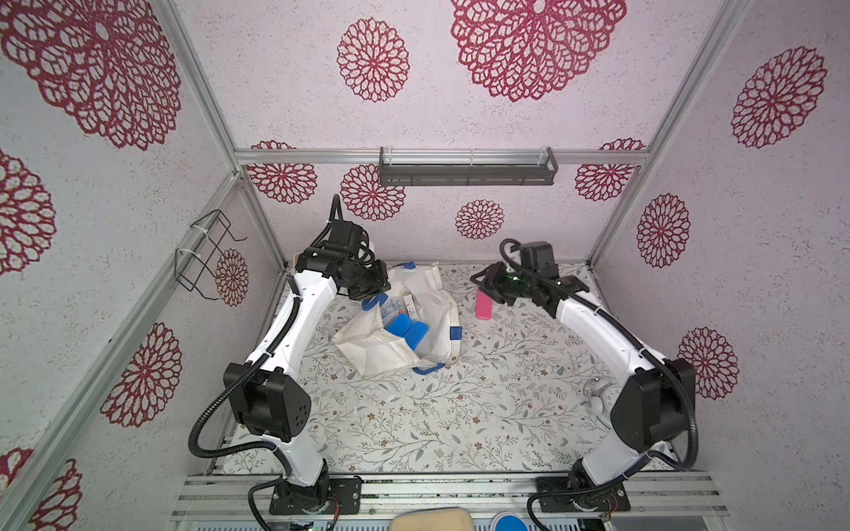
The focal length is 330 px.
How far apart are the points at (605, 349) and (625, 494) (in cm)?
47.0
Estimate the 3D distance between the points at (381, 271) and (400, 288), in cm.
34.9
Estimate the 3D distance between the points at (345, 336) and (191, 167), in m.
0.558
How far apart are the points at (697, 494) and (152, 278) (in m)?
1.314
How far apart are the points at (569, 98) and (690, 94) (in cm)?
28.6
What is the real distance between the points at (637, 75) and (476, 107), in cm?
39.3
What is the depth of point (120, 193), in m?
0.612
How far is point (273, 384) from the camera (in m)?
0.444
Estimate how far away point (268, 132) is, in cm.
90.5
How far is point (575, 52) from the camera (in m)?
0.771
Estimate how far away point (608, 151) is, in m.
0.954
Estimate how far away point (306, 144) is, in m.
0.931
